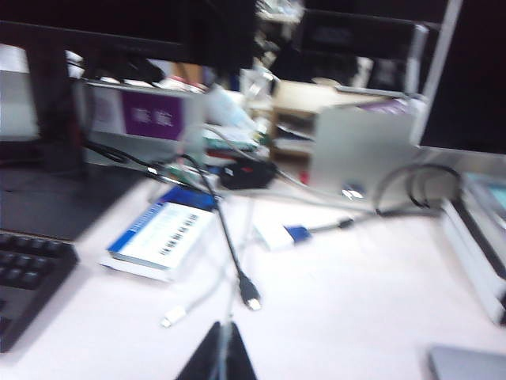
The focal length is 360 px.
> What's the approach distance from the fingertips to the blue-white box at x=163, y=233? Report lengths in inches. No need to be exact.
13 in
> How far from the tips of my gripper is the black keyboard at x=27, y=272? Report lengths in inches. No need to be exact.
16 in
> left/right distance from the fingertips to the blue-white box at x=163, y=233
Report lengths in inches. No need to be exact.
left by 5 in
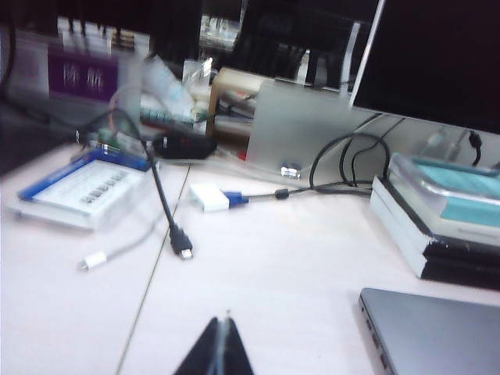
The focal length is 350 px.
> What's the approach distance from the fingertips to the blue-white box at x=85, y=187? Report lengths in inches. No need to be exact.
13 in
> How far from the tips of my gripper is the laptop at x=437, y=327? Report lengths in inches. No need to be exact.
13 in
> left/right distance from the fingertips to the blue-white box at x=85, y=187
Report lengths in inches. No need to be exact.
left by 8 in
